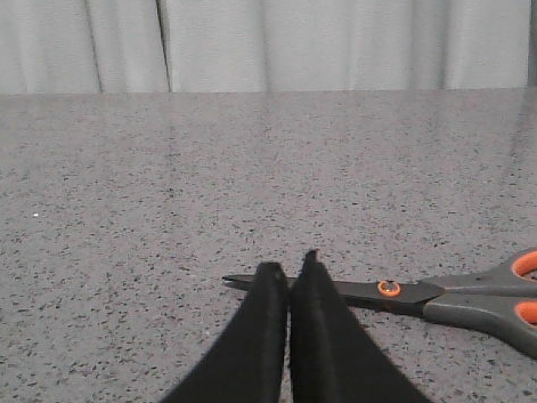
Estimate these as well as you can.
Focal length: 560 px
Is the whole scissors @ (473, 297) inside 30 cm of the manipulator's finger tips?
yes
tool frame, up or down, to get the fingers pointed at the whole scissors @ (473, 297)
down
